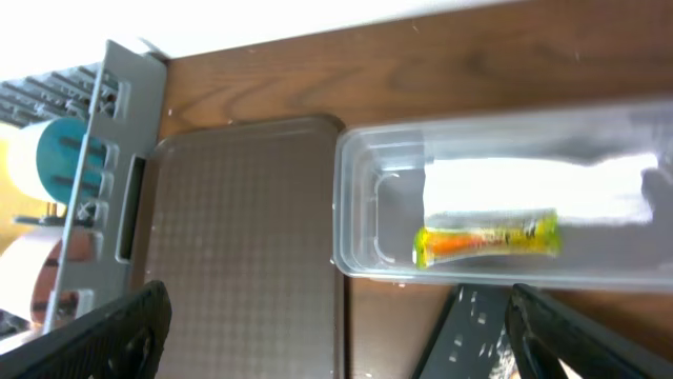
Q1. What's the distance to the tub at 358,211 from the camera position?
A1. 34.4 cm.

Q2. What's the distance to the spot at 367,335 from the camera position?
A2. 36.5 cm.

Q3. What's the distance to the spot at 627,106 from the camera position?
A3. 28.9 cm.

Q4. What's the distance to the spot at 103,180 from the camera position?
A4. 44.4 cm.

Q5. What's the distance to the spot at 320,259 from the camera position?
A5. 39.7 cm.

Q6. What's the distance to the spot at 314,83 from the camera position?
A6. 46.2 cm.

